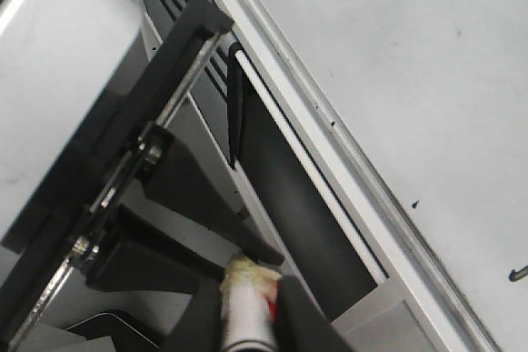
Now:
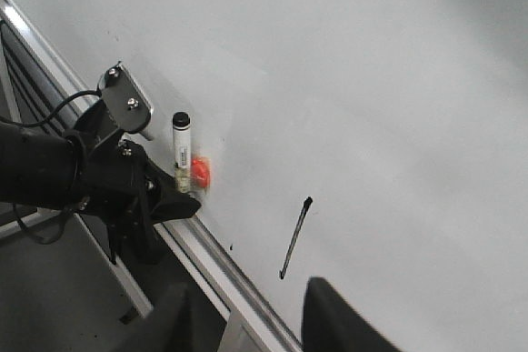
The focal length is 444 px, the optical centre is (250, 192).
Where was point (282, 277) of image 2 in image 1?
[513, 279]
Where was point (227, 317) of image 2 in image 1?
[380, 281]
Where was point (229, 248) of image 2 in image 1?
[411, 205]
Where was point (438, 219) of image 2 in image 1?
out of view
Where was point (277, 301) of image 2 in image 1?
[485, 302]
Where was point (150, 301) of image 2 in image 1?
[270, 218]
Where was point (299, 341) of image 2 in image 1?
out of view
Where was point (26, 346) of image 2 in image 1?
hidden
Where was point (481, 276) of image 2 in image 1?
out of view
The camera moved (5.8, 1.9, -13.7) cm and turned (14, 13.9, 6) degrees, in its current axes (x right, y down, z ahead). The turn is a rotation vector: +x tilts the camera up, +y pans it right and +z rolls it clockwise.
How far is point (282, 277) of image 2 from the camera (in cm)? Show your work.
Same point in image 1: (513, 279)
Lens distortion: small
With the camera's turn undone = (513, 279) rotated by (-14, -13.9, -6) degrees = (408, 361)
Parallax in x = 408 - 282 = 126 px
Pixels from centre = 408 - 250 = 158 px
Depth = (focal length * move right - pixels from centre * move ahead) / parallax = (444 * 5.8 - 158 * (-13.7)) / 126 = (2575.2 - (-2164.6)) / 126 = 4739.8 / 126 = 37.6 cm
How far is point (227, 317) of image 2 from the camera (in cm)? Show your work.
Same point in image 1: (380, 281)
Lens distortion: small
With the camera's turn undone = (380, 281) rotated by (-14, -13.9, -6) degrees = (289, 386)
Parallax in y = 386 - 317 = 69 px
Pixels from centre = 386 - 192 = 194 px
Depth = (focal length * move down - pixels from centre * move ahead) / parallax = (444 * 1.9 - 194 * (-13.7)) / 69 = (843.6 - (-2657.8)) / 69 = 3501.4 / 69 = 50.7 cm
